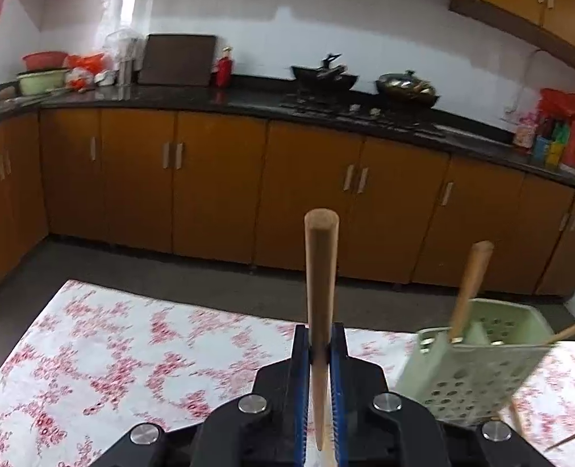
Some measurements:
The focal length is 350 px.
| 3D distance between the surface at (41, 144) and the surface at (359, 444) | 1.81 m. |
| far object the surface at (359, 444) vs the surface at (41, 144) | The surface at (41, 144). |
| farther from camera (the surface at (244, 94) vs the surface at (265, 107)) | The surface at (244, 94). |
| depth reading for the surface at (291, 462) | 0.06 m. |
